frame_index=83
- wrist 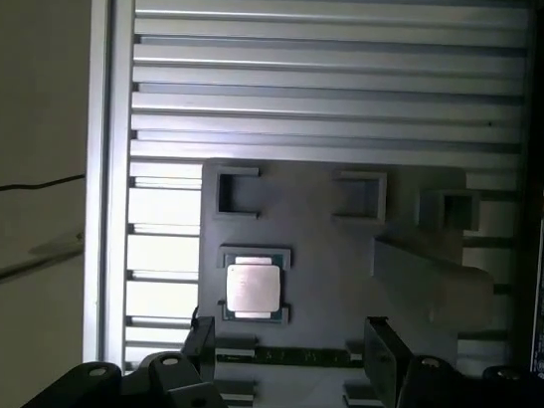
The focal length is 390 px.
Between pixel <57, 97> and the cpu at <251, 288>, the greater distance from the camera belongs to pixel <57, 97>.
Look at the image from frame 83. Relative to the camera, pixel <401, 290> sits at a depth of 25.2 cm.
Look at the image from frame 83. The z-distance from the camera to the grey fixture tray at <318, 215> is 32.4 cm.
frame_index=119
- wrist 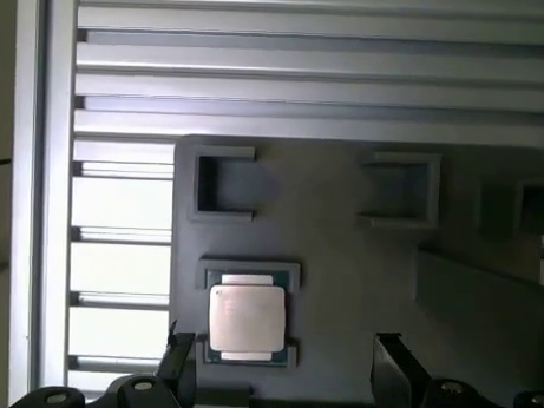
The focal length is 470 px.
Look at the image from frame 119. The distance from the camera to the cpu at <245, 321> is 25.9 cm.
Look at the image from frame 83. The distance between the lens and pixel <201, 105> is 32.7 cm.
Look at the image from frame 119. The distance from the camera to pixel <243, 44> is 27.6 cm.
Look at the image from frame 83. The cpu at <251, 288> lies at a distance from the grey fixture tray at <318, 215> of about 8.0 cm.
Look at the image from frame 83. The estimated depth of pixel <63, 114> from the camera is 113.9 cm.
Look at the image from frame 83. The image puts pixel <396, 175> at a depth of 32.5 cm.
